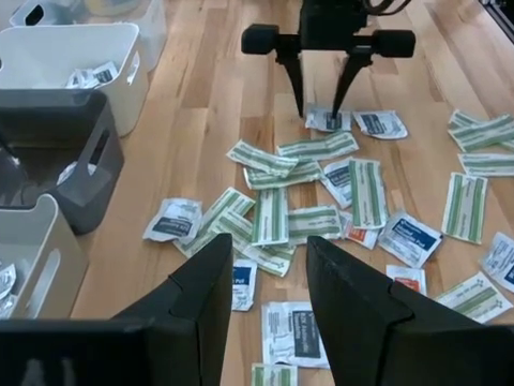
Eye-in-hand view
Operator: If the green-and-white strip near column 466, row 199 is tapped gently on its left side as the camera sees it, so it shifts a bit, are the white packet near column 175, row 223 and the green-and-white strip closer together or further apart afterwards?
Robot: further apart
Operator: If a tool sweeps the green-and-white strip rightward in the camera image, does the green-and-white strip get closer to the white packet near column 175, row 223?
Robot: no
